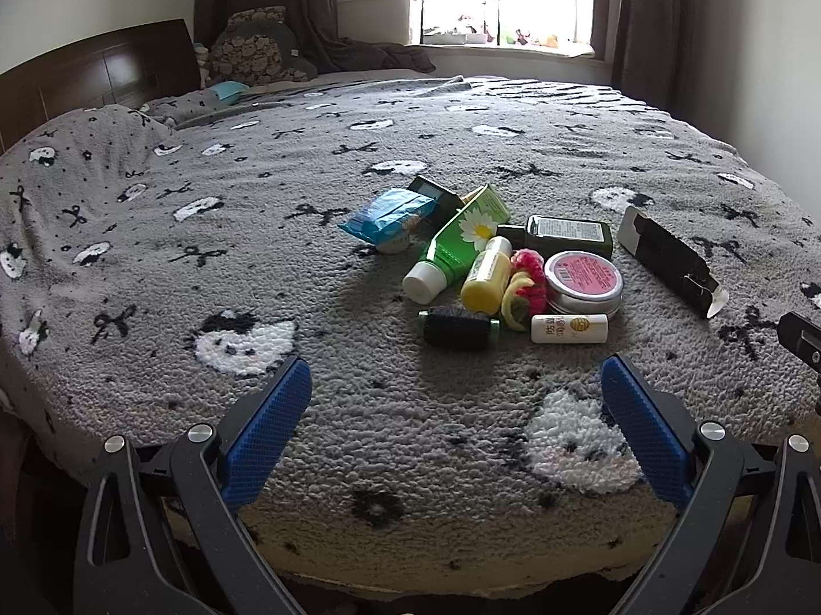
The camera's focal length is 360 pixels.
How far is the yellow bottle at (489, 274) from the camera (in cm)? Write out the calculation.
Physical span: about 2.9 cm
Edges: (471, 269), (509, 281)
Span in the image = sqrt((509 - 471)^2 + (281 - 269)^2) = 40 px
Distance = focal length * physical span / span in the image = 360 * 2.9 / 40 = 26.1 cm
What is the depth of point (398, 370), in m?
0.224
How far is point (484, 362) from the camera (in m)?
0.228
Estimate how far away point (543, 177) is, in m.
0.475
